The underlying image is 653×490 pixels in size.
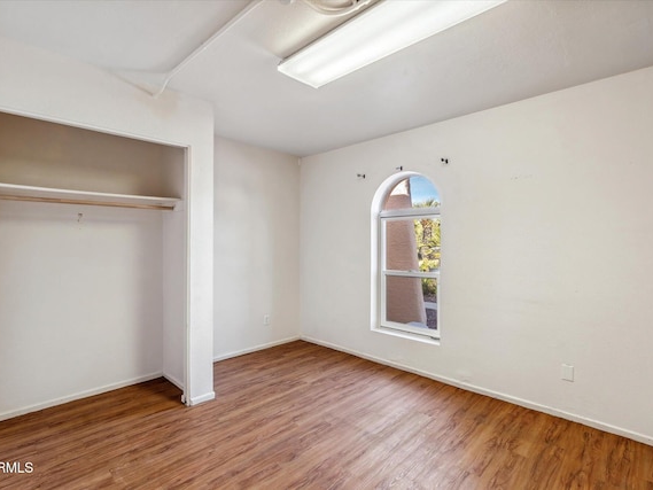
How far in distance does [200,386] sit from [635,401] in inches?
130

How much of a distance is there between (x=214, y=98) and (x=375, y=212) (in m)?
2.15

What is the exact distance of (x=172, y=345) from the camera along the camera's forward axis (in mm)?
3249

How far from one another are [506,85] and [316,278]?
3.03m

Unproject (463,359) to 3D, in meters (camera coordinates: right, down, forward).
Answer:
(1.30, 1.10, 3.23)

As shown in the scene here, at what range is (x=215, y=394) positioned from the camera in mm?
2999

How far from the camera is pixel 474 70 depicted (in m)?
2.37

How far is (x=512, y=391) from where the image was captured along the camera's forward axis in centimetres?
294

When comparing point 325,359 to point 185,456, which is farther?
point 325,359

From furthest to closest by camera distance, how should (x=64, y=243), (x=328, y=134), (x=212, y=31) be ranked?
(x=328, y=134)
(x=64, y=243)
(x=212, y=31)

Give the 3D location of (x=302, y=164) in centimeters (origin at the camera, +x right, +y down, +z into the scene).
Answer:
(-35, -115, 478)

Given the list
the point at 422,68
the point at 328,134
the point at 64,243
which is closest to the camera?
the point at 422,68

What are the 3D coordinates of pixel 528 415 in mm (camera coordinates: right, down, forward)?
(1618, 1374, 2730)

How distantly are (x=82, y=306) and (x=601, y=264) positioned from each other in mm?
4240

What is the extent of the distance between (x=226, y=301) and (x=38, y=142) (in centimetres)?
230

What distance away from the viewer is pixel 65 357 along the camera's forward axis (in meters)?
2.81

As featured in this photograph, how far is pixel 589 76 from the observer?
2.48m

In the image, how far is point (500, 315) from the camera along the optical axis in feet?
9.89

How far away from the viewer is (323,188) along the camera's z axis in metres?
4.51

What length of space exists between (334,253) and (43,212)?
2979mm

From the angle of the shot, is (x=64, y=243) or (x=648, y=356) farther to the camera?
(x=64, y=243)

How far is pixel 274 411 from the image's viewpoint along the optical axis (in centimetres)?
274

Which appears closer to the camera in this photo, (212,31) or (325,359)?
(212,31)
